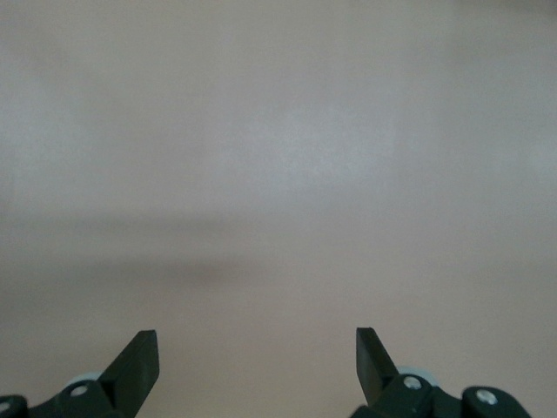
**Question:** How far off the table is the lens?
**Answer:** 59.4 cm

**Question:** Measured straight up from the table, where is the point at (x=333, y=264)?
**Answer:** 0.0 cm

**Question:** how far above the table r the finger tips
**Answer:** 43.6 cm

